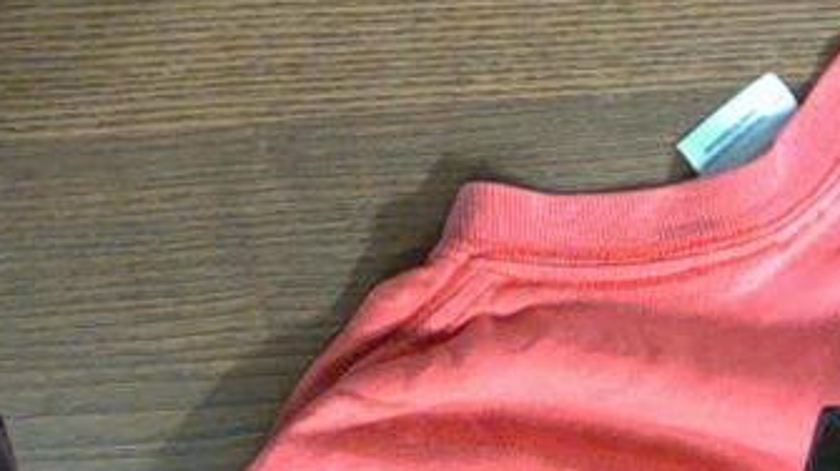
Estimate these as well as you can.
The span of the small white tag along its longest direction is 3 centimetres.
